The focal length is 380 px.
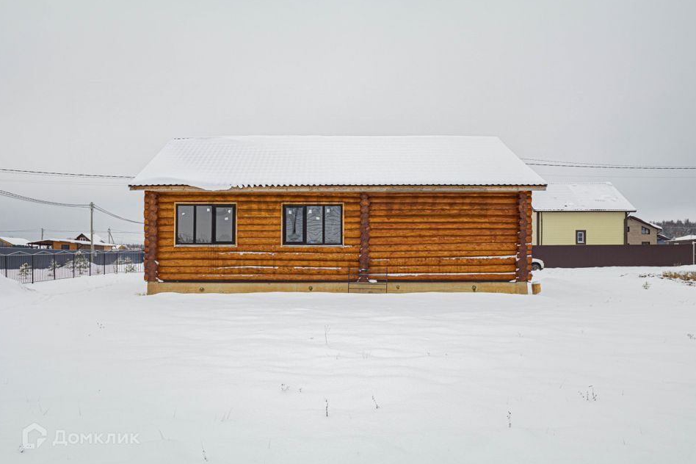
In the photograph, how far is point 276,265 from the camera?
11526mm

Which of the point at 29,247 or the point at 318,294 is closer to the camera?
the point at 318,294

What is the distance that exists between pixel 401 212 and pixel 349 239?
5.82 feet

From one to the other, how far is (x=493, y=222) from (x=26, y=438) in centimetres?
1123

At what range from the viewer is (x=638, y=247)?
984 inches

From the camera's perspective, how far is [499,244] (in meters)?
11.7

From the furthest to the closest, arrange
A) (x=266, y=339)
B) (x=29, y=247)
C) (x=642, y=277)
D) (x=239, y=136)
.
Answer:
(x=29, y=247) > (x=642, y=277) > (x=239, y=136) > (x=266, y=339)

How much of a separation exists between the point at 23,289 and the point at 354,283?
380 inches

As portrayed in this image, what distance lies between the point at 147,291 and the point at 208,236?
7.95 ft

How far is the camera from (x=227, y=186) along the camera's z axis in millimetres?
10966

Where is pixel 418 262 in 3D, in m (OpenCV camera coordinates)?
(2.14, 0.92, 11.63)

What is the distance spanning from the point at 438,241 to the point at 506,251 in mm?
2103

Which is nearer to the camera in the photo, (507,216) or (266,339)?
(266,339)

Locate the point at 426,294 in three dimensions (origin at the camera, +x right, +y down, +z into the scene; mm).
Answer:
(2288, 1818, 11160)

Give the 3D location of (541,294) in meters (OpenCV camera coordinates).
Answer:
(5.94, 1.90, 11.82)

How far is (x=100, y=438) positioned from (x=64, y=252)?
73.2 ft

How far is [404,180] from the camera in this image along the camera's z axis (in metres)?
11.1

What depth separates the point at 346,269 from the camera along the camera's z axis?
38.1 feet

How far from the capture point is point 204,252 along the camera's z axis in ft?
37.7

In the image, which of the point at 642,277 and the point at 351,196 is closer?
the point at 351,196

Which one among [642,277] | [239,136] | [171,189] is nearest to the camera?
[171,189]

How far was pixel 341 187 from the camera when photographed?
11.0 metres

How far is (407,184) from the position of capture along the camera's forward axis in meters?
10.9
